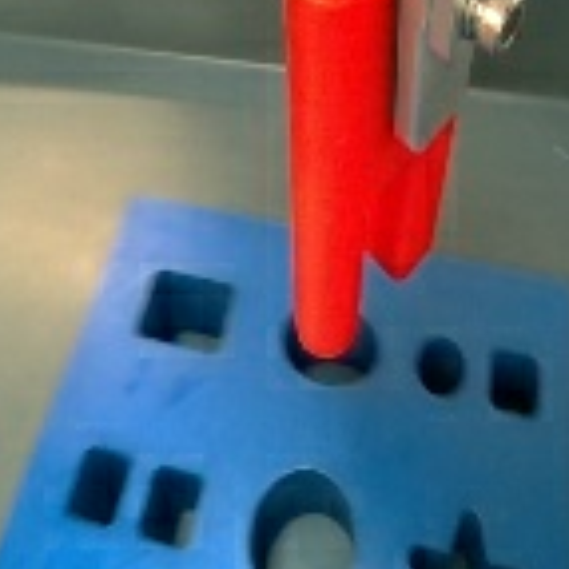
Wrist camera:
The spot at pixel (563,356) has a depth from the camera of 28 centimetres.
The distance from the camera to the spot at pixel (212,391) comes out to 29 centimetres.
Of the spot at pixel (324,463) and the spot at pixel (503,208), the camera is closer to the spot at pixel (324,463).
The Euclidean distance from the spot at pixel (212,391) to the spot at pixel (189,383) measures 1 centimetre.
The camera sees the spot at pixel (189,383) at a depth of 29 centimetres.
